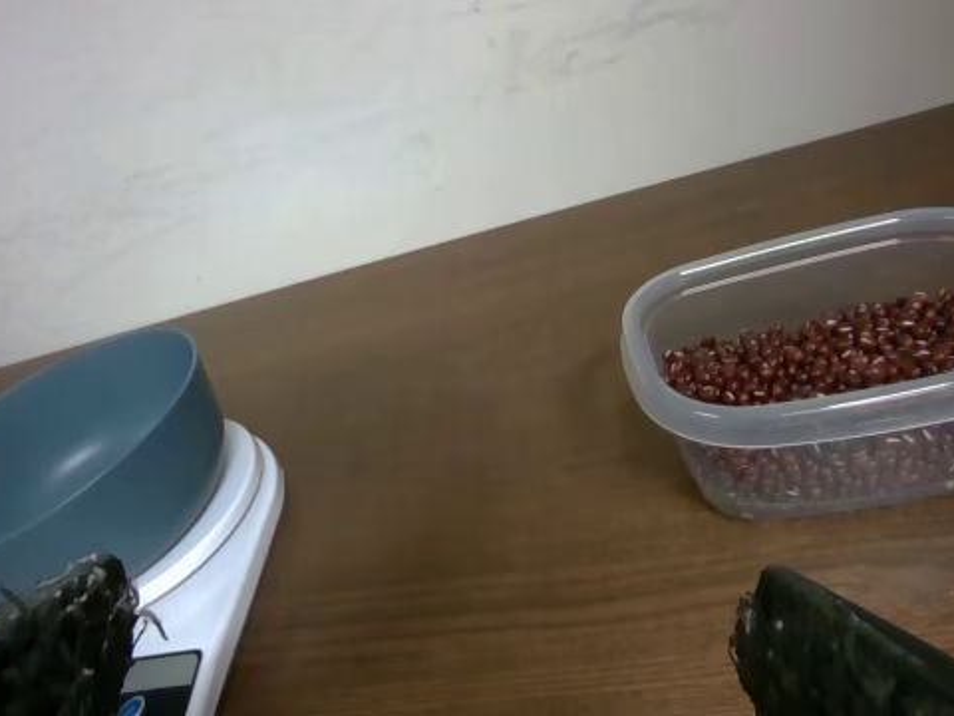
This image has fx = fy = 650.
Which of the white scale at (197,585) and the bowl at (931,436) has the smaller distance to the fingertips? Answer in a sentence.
Of the white scale and the bowl at (931,436), the one closer to the gripper's fingertips is the bowl.
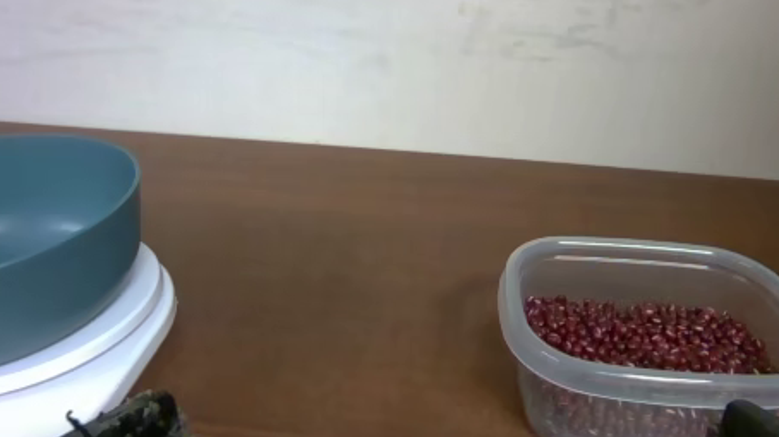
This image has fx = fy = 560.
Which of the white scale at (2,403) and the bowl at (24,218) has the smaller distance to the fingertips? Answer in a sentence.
Of the white scale at (2,403) and the bowl at (24,218), the one closer to the gripper's fingertips is the white scale.
